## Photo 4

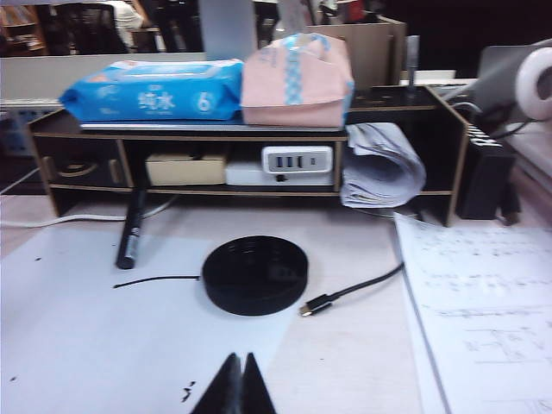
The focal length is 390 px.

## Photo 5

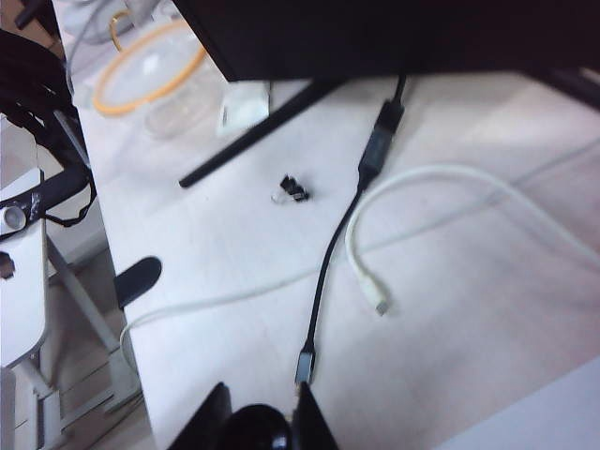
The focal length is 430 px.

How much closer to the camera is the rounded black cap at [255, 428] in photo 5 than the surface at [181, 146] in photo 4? 404 millimetres
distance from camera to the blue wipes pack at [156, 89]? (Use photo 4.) 423 millimetres
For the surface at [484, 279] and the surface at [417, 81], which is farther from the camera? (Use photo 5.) The surface at [417, 81]
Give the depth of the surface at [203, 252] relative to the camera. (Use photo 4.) 421 millimetres
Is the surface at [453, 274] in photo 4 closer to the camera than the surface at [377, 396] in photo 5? No
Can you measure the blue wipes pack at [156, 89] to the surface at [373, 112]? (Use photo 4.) 264 millimetres
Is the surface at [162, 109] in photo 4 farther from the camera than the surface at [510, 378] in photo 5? Yes
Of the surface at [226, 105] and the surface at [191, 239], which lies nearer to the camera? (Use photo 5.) The surface at [191, 239]
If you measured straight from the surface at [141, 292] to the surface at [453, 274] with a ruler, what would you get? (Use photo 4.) 293 millimetres
